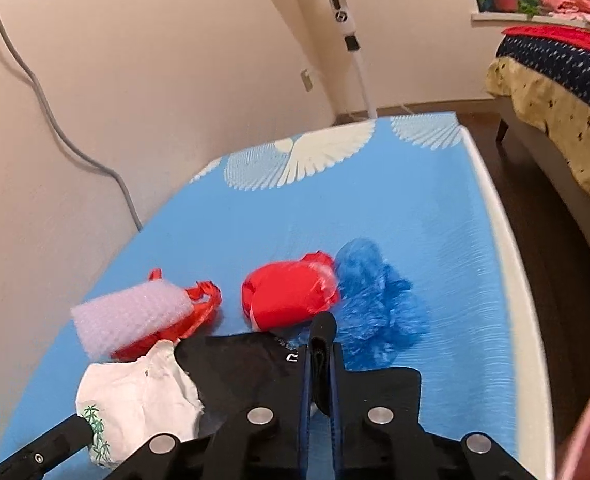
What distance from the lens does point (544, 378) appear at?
0.12 m

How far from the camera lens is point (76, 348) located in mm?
289

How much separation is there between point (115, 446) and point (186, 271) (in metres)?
0.22

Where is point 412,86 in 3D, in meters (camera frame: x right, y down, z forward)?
(0.525, -0.736, 1.292)

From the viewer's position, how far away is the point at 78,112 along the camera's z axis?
35.3 cm

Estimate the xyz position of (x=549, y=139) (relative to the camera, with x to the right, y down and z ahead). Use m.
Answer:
(0.538, -0.240, 0.497)

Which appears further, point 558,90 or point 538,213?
point 538,213

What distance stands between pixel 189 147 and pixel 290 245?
1.305 ft

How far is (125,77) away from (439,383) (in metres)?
0.58

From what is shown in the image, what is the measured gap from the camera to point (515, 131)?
744 millimetres

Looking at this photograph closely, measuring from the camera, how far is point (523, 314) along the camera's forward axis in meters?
0.15

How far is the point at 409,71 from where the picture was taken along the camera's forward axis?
4.095ft

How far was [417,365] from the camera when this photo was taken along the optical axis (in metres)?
0.16

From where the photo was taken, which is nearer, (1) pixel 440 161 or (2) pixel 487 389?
(2) pixel 487 389

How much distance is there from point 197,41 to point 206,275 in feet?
1.91

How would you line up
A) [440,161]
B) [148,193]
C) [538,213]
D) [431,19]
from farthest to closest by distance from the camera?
[431,19] → [538,213] → [148,193] → [440,161]

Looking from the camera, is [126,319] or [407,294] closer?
[407,294]

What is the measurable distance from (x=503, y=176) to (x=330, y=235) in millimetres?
894

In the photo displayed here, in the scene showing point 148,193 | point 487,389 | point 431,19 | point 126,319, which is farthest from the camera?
point 431,19

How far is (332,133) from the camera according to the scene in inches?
19.28

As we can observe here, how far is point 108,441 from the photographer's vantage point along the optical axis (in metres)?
0.12

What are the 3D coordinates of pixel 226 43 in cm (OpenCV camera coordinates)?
(-18.5, -51.3, 69.9)

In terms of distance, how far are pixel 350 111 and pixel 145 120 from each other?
1190mm
